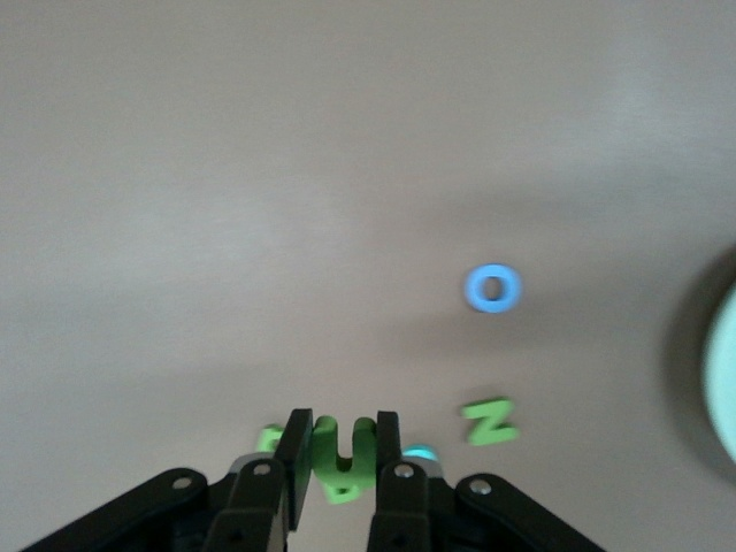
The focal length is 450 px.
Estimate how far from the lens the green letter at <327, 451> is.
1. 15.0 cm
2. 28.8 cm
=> 1
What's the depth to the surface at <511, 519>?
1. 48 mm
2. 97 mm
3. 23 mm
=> 2
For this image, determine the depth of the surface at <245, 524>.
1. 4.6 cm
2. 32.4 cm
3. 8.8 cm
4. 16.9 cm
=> 3
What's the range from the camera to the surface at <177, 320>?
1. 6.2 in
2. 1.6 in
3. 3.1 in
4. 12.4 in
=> 4
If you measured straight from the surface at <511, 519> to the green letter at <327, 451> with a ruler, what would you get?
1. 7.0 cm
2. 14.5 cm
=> 1
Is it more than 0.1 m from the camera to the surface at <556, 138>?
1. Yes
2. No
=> 1
